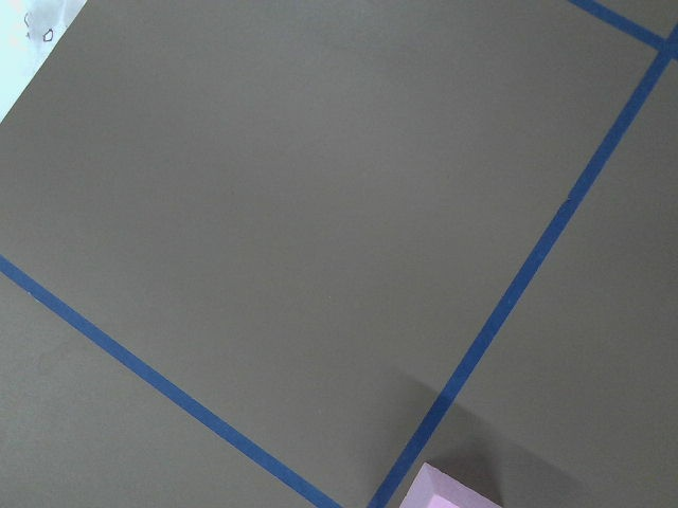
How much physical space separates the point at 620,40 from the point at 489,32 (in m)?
0.093

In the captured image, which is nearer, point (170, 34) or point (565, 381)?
point (565, 381)

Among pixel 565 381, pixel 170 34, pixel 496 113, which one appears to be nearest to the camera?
pixel 565 381

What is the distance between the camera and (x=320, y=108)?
0.368 meters

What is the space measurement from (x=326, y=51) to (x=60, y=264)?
25.8cm

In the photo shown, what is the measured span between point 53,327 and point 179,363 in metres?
0.102

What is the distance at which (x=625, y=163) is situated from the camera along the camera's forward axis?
345mm

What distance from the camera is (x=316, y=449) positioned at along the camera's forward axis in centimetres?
34.3

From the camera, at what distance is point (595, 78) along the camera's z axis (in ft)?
1.158

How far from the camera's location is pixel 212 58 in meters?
0.379

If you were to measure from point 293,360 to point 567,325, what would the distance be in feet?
0.627

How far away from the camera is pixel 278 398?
34.8cm

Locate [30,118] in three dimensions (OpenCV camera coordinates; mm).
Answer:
(-244, -109, 387)

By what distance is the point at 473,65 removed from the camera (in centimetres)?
36.1

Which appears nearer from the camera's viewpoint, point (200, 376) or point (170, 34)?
point (200, 376)

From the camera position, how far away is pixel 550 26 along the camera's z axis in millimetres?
360

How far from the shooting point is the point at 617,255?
0.339 meters

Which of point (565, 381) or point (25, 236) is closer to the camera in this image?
point (565, 381)

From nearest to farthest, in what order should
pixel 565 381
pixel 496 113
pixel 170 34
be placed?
pixel 565 381, pixel 496 113, pixel 170 34

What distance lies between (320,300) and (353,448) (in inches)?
4.13

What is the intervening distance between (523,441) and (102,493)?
0.299m

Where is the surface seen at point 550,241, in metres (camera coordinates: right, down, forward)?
(0.148, -0.010, 0.344)

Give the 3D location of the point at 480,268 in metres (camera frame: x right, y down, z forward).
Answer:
(0.099, 0.009, 0.346)
